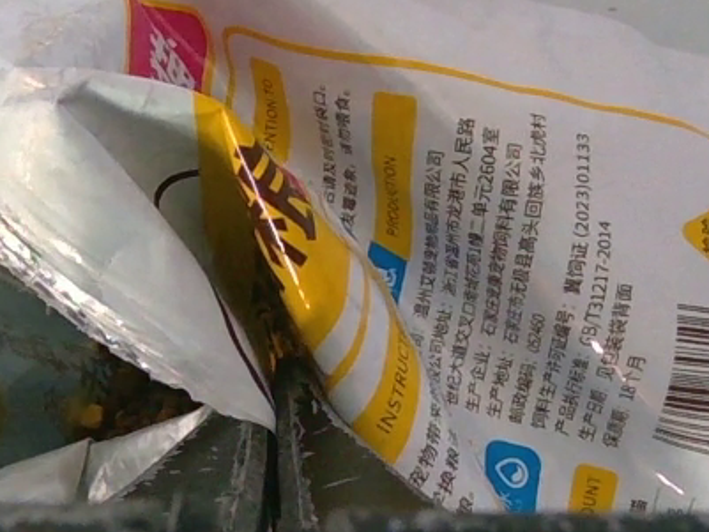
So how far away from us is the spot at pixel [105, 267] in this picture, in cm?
Approximately 10.0cm.
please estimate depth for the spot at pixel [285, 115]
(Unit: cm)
Roughly 14.3cm.
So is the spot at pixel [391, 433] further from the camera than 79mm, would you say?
yep
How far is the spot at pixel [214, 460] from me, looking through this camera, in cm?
The depth is 9.1cm.
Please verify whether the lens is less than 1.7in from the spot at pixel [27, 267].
nope
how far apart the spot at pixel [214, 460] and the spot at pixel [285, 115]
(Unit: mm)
74mm
